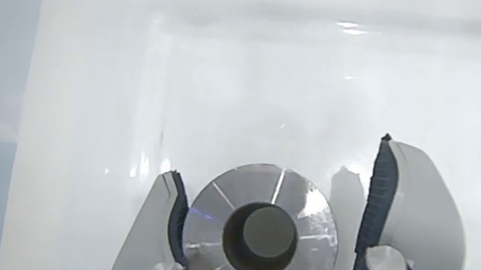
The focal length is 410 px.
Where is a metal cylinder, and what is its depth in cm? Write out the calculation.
Position in the image: (260, 236)
Endpoints: (185, 255), (335, 227)
Apparent size = √((335 − 185)² + (255 − 227)²) = 153 px
Real size ≈ 3.6 cm
Depth = focal length × real size ÷ apparent size = 410 × 3.6 ÷ 153 = 9.6 cm
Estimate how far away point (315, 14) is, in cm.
15.1
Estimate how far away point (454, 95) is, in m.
0.151
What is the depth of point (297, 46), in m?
0.154
